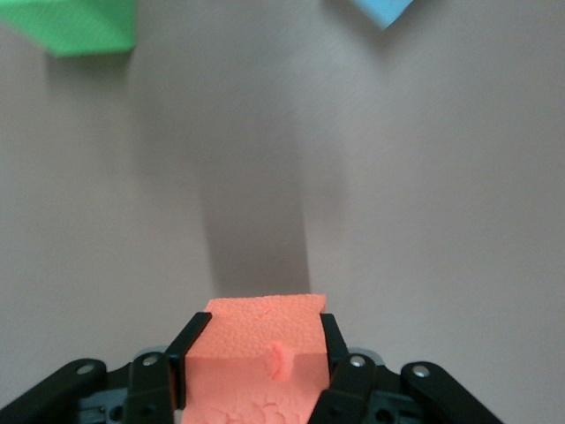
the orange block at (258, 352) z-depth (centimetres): 13.0
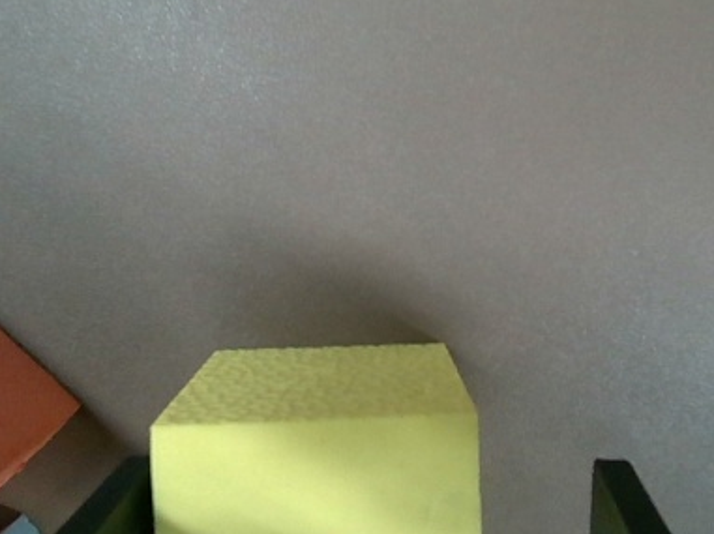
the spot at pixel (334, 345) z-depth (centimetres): 19.7
